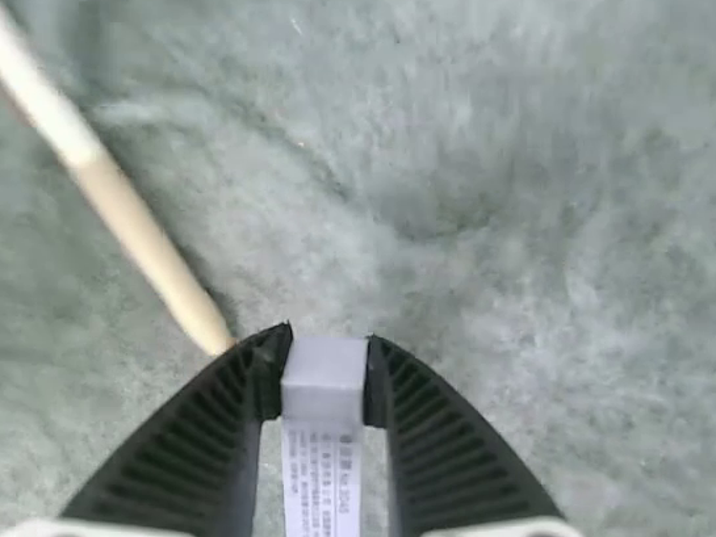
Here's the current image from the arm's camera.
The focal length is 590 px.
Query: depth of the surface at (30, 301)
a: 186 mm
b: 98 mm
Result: a
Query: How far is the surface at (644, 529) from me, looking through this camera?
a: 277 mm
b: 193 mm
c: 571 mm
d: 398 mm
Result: b
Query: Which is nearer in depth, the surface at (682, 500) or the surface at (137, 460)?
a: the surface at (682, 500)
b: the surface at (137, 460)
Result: b
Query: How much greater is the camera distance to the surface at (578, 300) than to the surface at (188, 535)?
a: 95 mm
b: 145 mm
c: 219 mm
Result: a
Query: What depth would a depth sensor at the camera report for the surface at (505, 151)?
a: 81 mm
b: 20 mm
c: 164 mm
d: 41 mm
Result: c
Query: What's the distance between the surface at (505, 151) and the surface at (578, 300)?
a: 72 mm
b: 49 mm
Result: b
